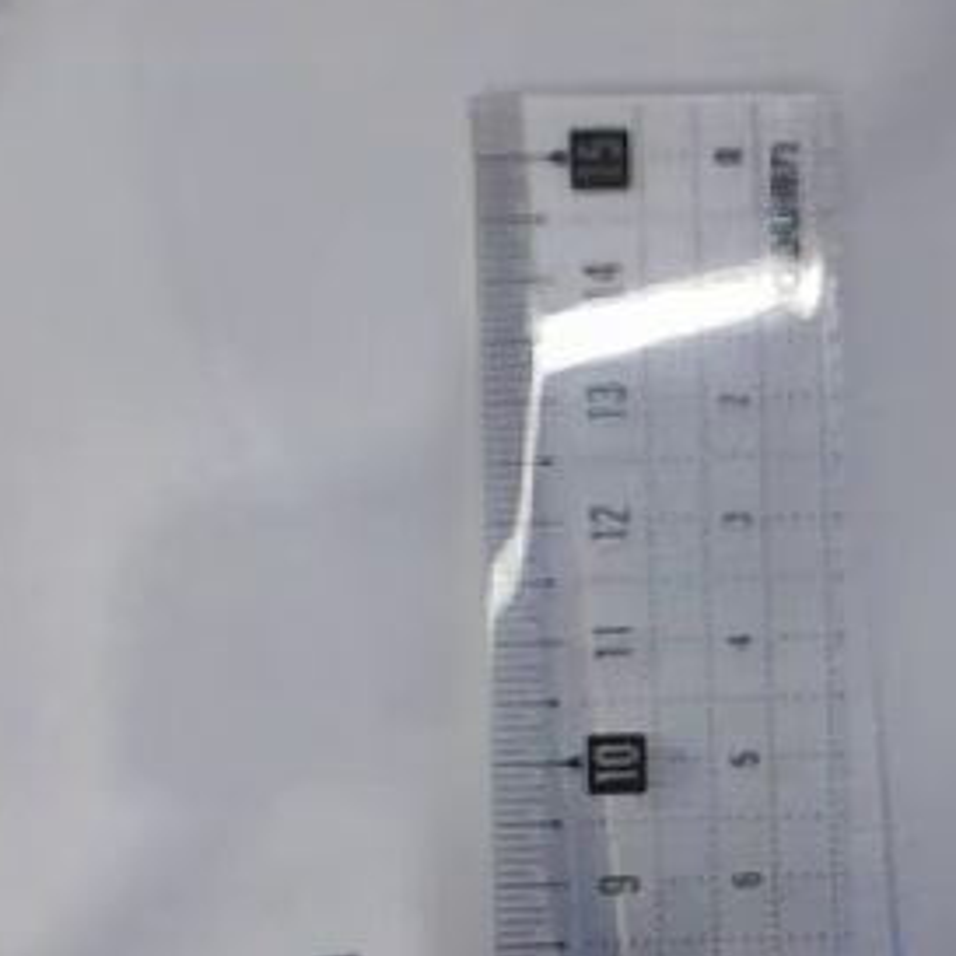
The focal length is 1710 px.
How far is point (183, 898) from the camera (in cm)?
14.8
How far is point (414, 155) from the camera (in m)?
0.14
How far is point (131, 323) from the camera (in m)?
0.14
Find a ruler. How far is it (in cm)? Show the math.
Pixel: (691, 884)
Opposite edges: (495, 825), (880, 815)
Size in the image = sqrt((880 - 495)**2 + (825 - 815)**2) = 385 px
Physical size ~ 3.3 cm
Depth = focal length * physical size / size in the image = 1710 * 3.3 / 385 = 14.7 cm
